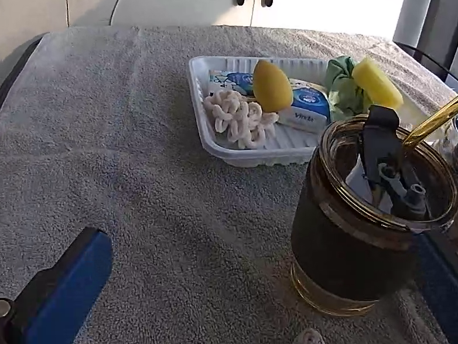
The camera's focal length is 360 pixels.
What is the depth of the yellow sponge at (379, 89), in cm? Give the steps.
True size ≈ 6.6 cm
Endpoints: (357, 63), (395, 108)
Size in the image = √((395 − 357)² + (108 − 63)²) = 59 px
Depth = focal length × true size ÷ size in the image = 360 × 6.6 ÷ 59 = 40.3 cm
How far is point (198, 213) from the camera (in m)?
0.271
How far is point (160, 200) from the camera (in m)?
0.274
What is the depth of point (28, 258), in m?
0.209
